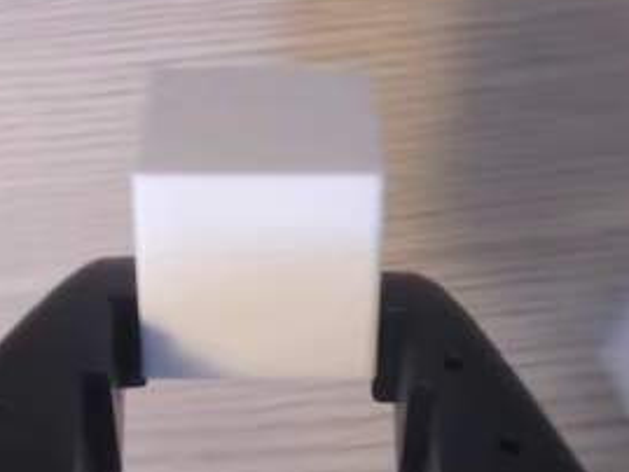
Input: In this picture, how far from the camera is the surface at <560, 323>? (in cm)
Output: 19.2cm
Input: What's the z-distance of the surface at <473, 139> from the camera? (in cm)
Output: 19.0cm
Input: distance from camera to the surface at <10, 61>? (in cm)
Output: 18.5cm
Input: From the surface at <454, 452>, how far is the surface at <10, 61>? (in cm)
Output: 14.3cm
